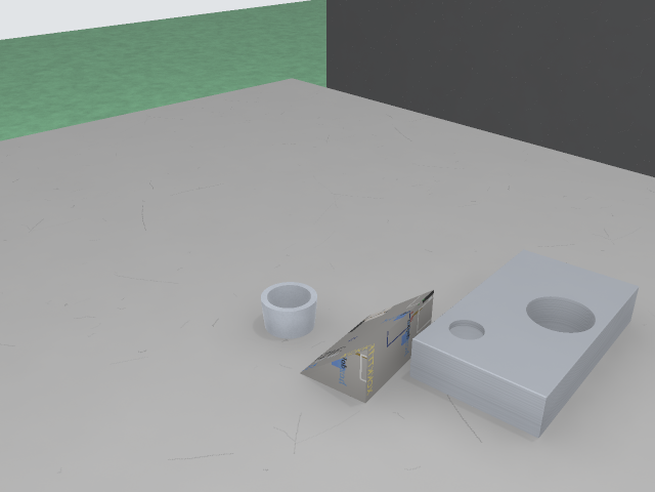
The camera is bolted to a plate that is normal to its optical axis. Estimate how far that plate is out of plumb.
27 deg
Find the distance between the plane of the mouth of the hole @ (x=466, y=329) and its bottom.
0.4 cm
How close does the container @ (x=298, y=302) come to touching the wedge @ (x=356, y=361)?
2.0 cm
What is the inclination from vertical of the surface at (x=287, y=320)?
4 deg
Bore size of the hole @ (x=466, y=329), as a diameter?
2.0 cm
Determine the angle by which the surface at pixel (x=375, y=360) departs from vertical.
0 deg
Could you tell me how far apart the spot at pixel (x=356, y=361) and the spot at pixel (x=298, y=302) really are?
9.4 cm
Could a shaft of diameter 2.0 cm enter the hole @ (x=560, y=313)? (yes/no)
yes
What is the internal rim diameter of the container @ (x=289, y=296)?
2.8 cm
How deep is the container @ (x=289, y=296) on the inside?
1.6 cm
